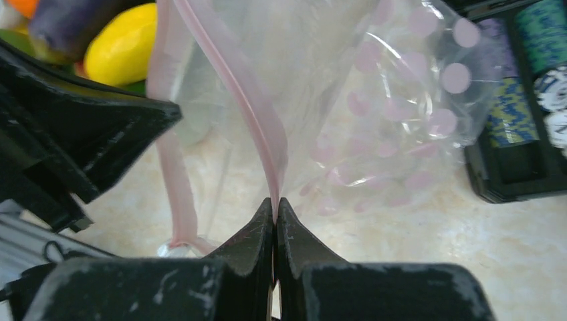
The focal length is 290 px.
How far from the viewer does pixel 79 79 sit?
162 mm

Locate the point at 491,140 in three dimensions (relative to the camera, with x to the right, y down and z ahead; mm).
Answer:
(219, -23, 302)

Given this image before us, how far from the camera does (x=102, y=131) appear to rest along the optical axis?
16.9 cm

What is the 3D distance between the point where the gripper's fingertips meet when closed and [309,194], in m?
0.253

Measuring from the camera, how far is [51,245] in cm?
52.0

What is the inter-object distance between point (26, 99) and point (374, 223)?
0.354m

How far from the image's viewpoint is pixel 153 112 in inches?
7.50

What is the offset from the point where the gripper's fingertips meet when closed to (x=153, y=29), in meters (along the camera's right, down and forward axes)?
(-0.115, -0.142, 0.113)

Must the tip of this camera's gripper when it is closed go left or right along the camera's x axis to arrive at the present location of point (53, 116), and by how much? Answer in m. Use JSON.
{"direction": "left", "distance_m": 0.110}

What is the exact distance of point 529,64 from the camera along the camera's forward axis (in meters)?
0.296

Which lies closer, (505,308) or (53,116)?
(53,116)

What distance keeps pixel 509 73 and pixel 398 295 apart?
0.357 metres

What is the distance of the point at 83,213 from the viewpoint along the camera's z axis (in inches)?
6.11

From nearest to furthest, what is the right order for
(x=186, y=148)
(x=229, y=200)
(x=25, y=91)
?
(x=25, y=91) < (x=229, y=200) < (x=186, y=148)

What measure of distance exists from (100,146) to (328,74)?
1.003 feet

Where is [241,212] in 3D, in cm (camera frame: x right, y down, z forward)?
(-6.3, 7.4, 42.7)

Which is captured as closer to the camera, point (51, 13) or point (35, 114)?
point (35, 114)

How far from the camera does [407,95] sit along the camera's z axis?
1.123 ft

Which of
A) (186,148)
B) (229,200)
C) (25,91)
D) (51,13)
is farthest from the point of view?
(186,148)

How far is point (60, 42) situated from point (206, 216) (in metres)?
0.277

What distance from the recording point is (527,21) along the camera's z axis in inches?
11.73

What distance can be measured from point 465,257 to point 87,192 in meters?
0.385

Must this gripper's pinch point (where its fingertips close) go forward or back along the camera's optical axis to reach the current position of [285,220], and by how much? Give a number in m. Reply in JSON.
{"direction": "back", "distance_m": 0.039}

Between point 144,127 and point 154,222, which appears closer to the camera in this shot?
point 144,127

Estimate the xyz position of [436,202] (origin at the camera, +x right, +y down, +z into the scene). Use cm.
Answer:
(19.0, 4.9, 35.6)

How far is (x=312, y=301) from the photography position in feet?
0.103

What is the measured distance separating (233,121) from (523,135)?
0.357m
